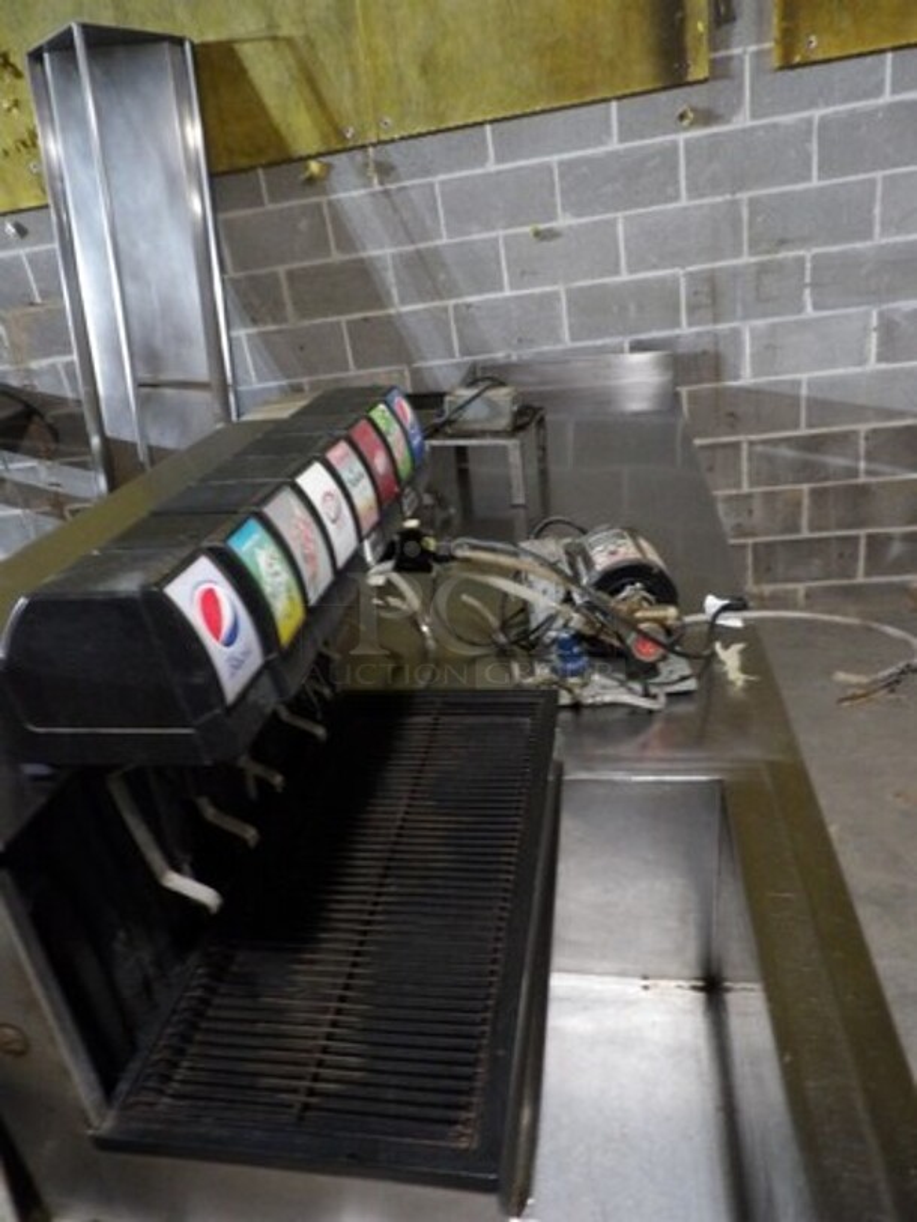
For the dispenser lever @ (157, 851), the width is 1.4 centimetres.
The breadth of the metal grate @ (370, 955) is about 23.0 centimetres.
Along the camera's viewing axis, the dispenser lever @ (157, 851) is 85.7 centimetres out.
